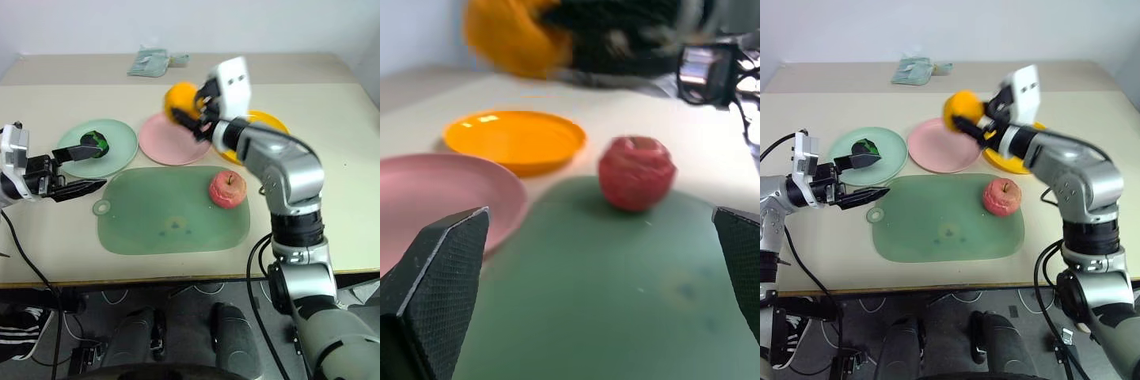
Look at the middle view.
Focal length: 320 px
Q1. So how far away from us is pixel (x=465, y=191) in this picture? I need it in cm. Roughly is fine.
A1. Roughly 34 centimeters.

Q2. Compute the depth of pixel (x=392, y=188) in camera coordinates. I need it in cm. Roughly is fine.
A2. Roughly 33 centimeters.

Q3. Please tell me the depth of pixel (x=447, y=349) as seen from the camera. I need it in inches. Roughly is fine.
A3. Roughly 3 inches.

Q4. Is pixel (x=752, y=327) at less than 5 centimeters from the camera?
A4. No.

